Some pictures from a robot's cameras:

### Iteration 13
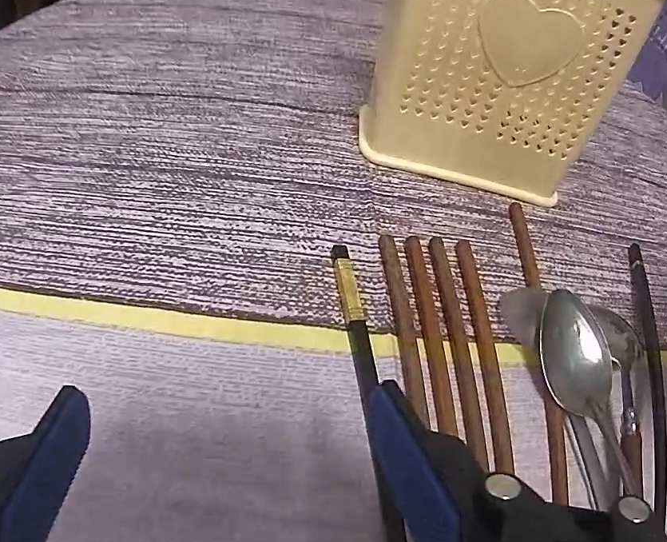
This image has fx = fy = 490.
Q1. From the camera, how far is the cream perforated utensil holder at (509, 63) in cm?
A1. Its depth is about 22.3cm.


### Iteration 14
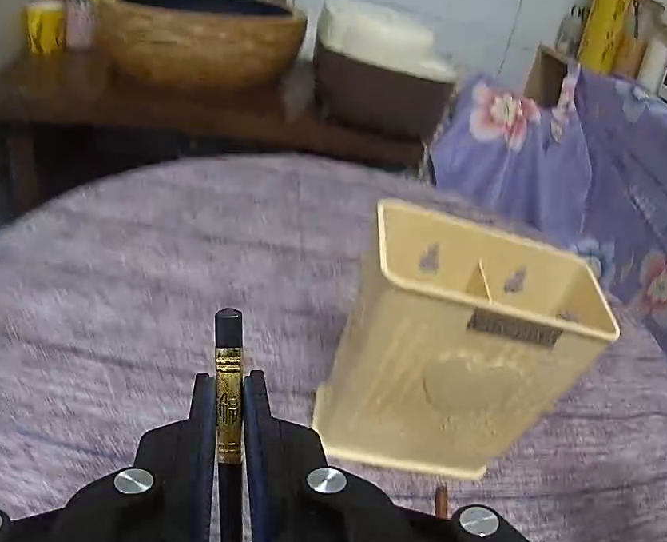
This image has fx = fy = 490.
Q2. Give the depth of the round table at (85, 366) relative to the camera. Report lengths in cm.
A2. The camera is 31.0cm from the round table at (85, 366).

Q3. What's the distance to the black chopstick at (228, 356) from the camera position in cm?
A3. Maybe 12.9cm.

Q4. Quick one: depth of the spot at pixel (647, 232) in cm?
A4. About 83.5cm.

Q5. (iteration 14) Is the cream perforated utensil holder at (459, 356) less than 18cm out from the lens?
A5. no

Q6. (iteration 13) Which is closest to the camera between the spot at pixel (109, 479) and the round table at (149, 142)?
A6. The spot at pixel (109, 479), by the look of it.

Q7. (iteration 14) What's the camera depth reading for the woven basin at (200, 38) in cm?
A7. It's roughly 66.5cm from the lens.

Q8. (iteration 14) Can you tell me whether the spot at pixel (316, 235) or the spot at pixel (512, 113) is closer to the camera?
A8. Pretty sure it's the spot at pixel (316, 235).

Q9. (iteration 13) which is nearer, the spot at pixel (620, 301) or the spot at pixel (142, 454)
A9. The spot at pixel (142, 454) is closer to the camera.

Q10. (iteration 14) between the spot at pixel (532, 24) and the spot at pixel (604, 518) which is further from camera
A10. The spot at pixel (532, 24) is further.

